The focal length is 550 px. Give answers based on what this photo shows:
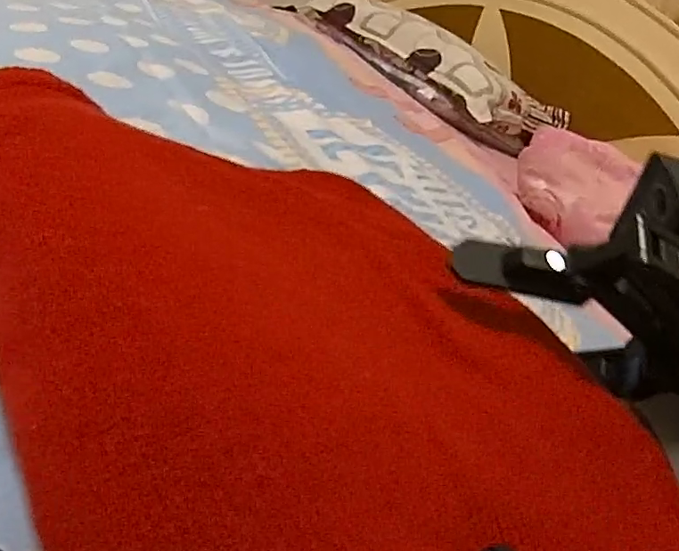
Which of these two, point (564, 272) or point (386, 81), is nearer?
point (564, 272)

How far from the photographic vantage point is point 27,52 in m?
0.270

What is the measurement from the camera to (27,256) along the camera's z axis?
0.374ft

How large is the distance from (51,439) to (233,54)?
0.446 metres

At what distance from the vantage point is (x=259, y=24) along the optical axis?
71.3 centimetres

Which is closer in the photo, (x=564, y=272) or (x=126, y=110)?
(x=564, y=272)

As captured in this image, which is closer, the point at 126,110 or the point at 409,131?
the point at 126,110

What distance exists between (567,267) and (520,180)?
1.696 feet

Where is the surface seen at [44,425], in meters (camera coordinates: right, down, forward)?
(-0.059, 0.028, 0.095)

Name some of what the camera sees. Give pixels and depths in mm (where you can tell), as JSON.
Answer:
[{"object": "patterned pillow", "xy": [424, 65], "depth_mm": 920}, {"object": "red knitted garment", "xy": [273, 430]}, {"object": "cream headboard", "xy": [593, 29], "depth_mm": 968}]

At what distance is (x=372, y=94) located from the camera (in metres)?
0.682

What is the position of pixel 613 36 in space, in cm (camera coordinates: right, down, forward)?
(56.7, -51.0, 93.7)

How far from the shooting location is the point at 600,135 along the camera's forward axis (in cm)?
98.0

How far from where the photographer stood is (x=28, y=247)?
11.6cm

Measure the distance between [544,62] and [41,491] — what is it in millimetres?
1202

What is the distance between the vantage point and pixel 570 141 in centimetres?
65.0

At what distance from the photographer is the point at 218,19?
604 millimetres

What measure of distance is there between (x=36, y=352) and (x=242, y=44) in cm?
50.7
